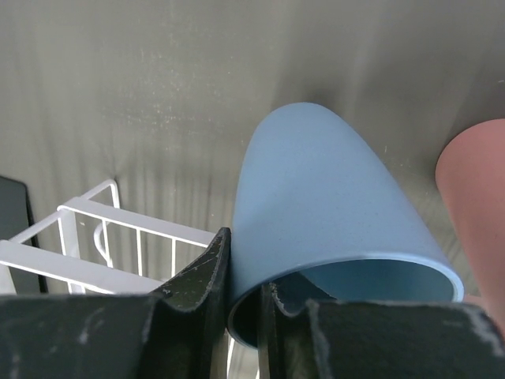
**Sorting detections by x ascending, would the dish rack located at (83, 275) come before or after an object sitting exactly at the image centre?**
before

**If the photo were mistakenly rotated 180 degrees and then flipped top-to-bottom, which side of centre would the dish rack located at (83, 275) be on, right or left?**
right

